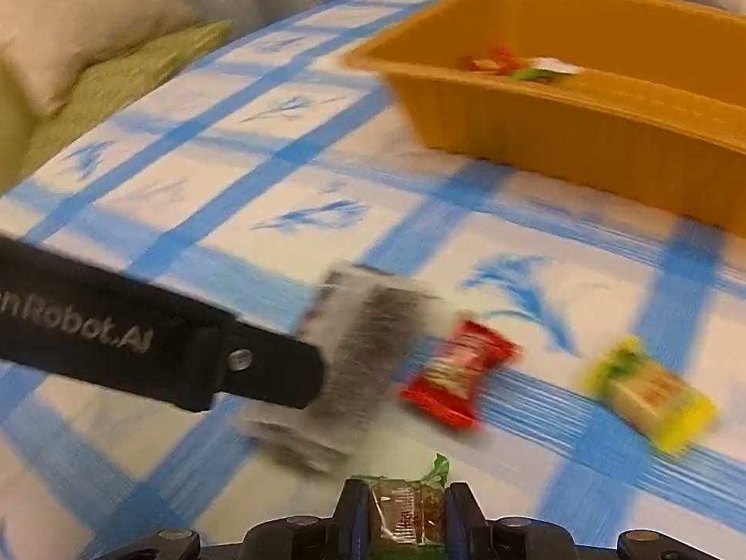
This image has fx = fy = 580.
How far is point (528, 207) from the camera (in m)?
0.28
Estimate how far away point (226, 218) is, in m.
0.30
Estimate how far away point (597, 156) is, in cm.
26.1
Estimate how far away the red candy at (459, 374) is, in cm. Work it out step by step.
Actual span ~ 3.6 cm
Edges: (433, 416), (488, 328)
Apparent span = sqrt((488 - 433)**2 + (416 - 328)**2) = 104 px
Depth = focal length * actual span / apparent span = 580 * 3.6 / 104 = 20.1 cm
